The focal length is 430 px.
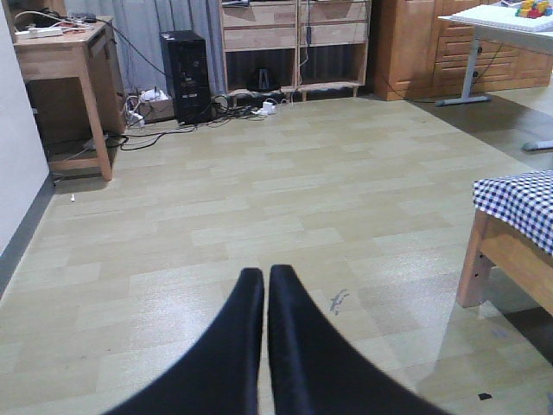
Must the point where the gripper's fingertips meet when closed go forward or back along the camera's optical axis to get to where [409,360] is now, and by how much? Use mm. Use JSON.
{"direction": "forward", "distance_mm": 1092}

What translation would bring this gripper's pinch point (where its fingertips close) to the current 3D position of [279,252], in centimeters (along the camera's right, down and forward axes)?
(4.3, 21.5, 157.0)

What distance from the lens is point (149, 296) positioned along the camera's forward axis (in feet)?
4.878

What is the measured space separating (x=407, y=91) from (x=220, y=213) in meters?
2.264

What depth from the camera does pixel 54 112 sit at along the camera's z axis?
284.8 centimetres

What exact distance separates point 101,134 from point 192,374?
2.337 metres

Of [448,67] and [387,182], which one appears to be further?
[448,67]

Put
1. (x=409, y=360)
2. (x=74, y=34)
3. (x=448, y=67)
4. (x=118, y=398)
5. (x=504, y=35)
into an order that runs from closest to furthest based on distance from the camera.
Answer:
(x=118, y=398) → (x=409, y=360) → (x=74, y=34) → (x=504, y=35) → (x=448, y=67)

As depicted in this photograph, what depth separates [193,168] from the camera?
2450 millimetres

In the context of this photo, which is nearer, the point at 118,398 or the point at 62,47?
the point at 118,398

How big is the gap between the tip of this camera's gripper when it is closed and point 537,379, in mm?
1330

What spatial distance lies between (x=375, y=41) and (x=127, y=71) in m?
2.068

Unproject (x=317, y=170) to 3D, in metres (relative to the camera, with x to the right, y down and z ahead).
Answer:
(0.273, -0.114, 2.373)

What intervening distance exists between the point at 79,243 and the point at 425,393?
4.622 ft

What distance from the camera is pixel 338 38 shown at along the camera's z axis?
3.394 m

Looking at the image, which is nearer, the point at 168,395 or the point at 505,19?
the point at 168,395

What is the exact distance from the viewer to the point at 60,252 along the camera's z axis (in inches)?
68.76

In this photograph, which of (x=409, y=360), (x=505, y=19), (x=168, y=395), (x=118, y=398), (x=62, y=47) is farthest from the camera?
(x=505, y=19)

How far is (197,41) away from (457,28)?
202.7 centimetres

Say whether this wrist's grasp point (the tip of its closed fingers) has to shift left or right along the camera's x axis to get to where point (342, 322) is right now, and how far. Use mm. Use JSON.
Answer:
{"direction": "right", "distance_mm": 231}

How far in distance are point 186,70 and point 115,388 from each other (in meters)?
2.268

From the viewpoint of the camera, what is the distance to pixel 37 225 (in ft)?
6.326

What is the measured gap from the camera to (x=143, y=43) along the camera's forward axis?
3.451 metres

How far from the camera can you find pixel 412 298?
4.699 ft

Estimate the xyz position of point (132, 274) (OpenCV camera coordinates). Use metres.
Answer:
(-0.509, 0.311, 1.601)

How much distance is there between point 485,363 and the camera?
3.918 ft

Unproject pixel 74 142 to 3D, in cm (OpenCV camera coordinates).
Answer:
(-130.6, -33.1, 288.3)
